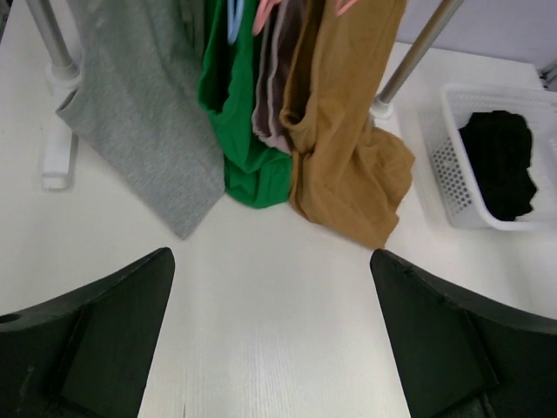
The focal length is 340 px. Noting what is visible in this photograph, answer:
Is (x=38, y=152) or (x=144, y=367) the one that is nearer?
(x=144, y=367)

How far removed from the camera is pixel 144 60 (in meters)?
0.39

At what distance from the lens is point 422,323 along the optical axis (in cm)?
9.9

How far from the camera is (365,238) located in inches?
20.24

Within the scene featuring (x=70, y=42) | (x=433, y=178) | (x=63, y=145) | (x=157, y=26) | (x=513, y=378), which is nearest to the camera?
(x=513, y=378)

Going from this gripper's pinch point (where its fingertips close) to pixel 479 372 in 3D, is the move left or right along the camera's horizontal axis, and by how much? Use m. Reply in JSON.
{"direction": "right", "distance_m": 0.044}

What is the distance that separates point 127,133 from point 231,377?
33.5 cm

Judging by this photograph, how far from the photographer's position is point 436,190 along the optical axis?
606 millimetres

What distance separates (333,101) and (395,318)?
43.9cm

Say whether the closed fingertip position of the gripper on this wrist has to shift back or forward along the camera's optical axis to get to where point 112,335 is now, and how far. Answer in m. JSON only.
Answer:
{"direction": "back", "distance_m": 0.057}

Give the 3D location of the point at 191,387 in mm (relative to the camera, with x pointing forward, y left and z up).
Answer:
(403, 106, -211)

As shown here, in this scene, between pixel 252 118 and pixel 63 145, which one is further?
pixel 63 145

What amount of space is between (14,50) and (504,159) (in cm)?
80.0

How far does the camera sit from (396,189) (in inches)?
21.68

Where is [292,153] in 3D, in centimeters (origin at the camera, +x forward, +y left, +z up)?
(48.6, -1.9, 8.3)

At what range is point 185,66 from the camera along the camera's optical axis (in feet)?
1.40

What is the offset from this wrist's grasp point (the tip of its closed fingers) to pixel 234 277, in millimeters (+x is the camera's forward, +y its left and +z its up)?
(315, 60, -70)

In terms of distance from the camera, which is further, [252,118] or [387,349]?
[387,349]

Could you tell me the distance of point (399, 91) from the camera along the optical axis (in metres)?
0.68

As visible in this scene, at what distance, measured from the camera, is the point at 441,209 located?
59.2 centimetres

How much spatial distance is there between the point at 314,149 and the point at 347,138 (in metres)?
0.08

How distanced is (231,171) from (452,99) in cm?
40.7

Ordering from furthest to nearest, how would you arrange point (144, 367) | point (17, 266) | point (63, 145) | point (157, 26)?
point (63, 145) > point (17, 266) > point (157, 26) > point (144, 367)

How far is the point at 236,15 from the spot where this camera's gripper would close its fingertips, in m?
0.22

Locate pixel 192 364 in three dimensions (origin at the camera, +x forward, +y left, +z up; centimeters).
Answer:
(41.3, 10.7, -18.7)

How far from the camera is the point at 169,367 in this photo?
15.98 inches

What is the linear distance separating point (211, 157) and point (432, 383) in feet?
1.41
